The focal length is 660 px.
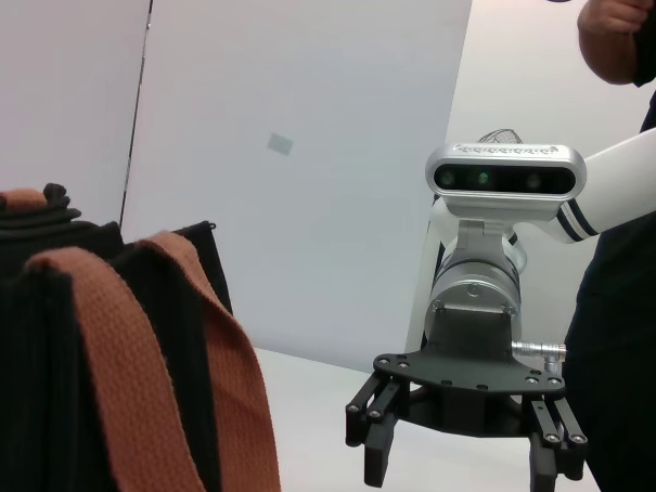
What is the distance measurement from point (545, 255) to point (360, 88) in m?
1.266

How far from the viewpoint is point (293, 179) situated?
0.834 m

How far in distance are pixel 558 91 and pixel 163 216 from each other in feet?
4.292

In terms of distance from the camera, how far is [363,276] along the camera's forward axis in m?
0.839

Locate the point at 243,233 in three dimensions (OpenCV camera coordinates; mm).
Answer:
(-109, -16, 851)

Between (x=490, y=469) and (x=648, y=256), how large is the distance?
0.388m

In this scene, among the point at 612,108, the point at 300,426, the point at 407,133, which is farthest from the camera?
the point at 612,108

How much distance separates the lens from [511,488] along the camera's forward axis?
0.572 m

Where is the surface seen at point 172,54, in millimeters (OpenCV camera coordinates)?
(-193, -239, 831)

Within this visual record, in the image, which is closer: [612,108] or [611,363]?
[611,363]

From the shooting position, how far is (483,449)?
0.645 m

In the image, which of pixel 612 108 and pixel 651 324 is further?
pixel 612 108

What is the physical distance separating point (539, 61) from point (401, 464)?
1.476m

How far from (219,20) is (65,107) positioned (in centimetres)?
21.7

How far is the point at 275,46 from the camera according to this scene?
2.661ft

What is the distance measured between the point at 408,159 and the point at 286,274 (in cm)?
21.2

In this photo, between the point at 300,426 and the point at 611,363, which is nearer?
the point at 300,426

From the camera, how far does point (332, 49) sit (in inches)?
31.59

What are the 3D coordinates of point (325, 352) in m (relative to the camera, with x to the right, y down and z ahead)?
(-0.003, 0.138, 0.852)

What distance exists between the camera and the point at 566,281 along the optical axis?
1.909m

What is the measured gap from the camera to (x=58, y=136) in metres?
0.728

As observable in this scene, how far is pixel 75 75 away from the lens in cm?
73.5

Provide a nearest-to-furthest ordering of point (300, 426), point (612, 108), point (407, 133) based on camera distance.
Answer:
1. point (300, 426)
2. point (407, 133)
3. point (612, 108)
